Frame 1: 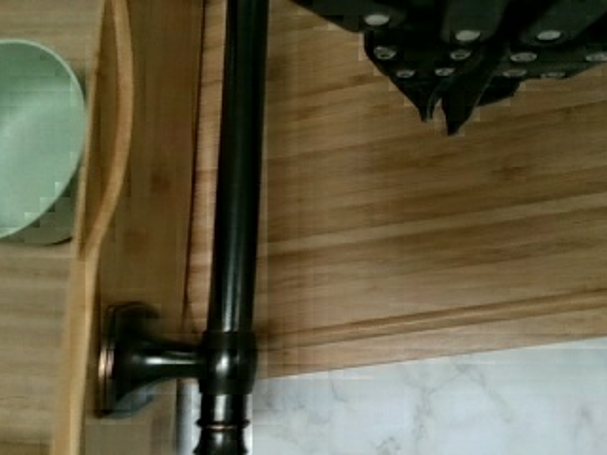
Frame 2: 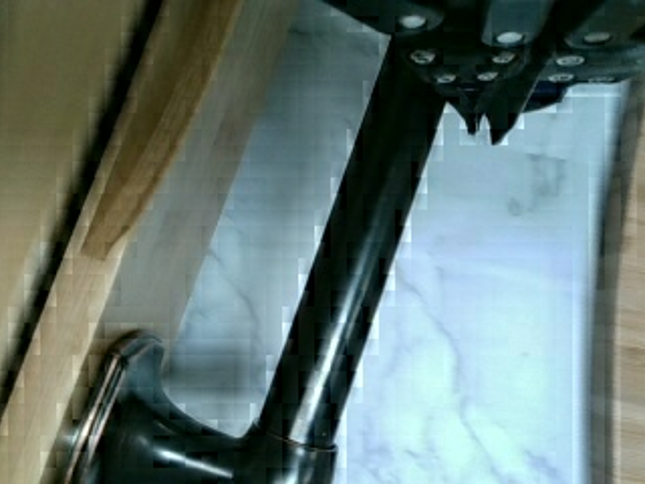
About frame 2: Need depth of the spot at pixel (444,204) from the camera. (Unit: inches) 10.4
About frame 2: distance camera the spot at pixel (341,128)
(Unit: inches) 10.5
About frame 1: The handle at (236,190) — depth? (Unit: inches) 11.1
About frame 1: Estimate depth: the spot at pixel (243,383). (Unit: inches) 10.5
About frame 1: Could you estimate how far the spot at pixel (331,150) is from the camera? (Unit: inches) 13.9
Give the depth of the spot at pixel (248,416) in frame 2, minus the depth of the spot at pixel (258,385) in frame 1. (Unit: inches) -3.8
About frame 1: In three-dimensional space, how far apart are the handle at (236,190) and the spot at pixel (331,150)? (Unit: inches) 3.6
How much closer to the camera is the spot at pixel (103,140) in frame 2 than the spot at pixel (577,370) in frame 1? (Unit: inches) 7.1
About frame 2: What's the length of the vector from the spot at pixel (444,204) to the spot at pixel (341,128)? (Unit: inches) 2.2
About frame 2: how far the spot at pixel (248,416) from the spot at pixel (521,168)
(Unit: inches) 6.1
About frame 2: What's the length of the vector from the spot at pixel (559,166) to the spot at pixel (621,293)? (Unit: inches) 2.4
